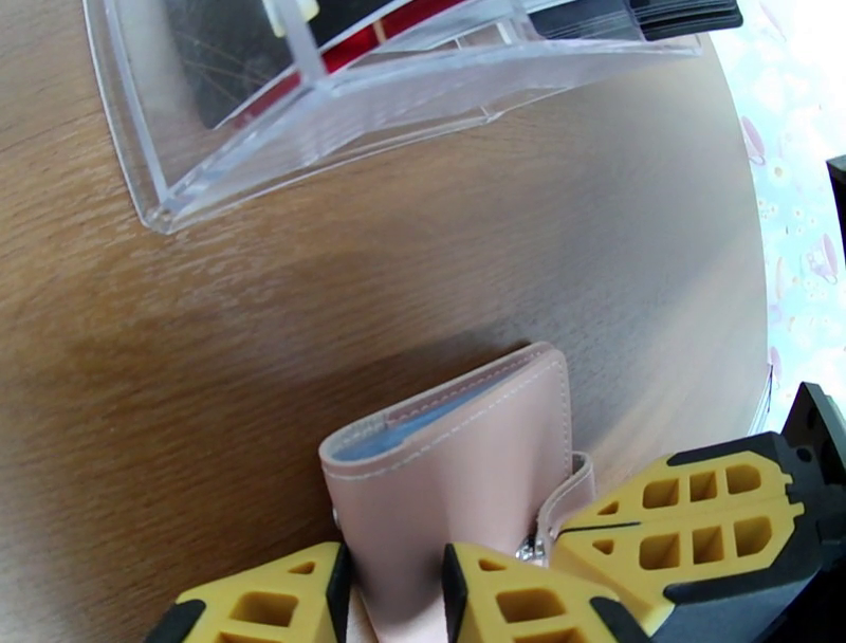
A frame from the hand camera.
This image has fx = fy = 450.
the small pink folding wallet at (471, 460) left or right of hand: Right.
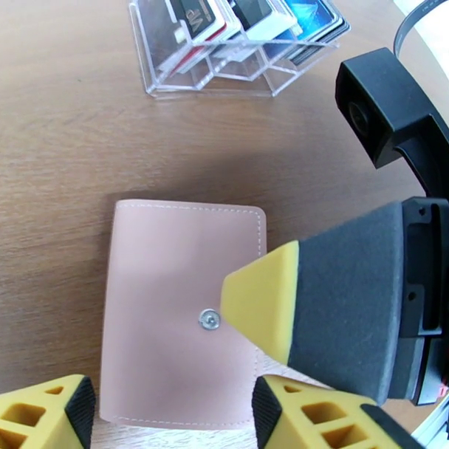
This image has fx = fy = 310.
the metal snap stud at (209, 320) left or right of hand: Right.
